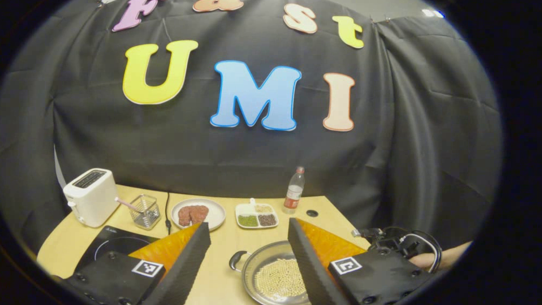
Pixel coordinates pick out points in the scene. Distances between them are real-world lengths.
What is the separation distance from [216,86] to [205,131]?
0.695ft

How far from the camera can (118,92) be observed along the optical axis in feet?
1.580

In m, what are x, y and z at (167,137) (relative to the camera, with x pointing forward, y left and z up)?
(0.625, 0.430, 0.072)

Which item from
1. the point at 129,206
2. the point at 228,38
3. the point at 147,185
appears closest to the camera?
the point at 129,206

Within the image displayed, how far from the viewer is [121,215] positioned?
17.03 inches

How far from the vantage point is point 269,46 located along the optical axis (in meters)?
0.614

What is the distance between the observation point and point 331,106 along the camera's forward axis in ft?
2.477

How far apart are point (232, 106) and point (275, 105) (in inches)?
6.89

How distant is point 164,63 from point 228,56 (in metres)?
0.274

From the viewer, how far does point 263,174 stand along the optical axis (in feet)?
2.603

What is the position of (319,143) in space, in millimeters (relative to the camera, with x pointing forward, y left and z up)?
(801, -232, 48)

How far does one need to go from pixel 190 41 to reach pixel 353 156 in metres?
1.020

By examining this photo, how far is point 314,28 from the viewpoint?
0.652m

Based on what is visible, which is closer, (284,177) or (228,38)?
(228,38)

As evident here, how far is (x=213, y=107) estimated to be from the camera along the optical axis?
2.072ft

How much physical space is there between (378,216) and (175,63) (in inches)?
56.76

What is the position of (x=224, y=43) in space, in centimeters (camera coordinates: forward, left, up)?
(56.6, 17.2, 51.6)

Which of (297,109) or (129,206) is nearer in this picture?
(129,206)

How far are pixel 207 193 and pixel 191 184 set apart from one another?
8.9 centimetres

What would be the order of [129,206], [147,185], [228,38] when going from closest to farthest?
[129,206] < [228,38] < [147,185]

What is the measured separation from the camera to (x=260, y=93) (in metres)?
0.657

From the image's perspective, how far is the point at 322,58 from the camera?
68.4 centimetres
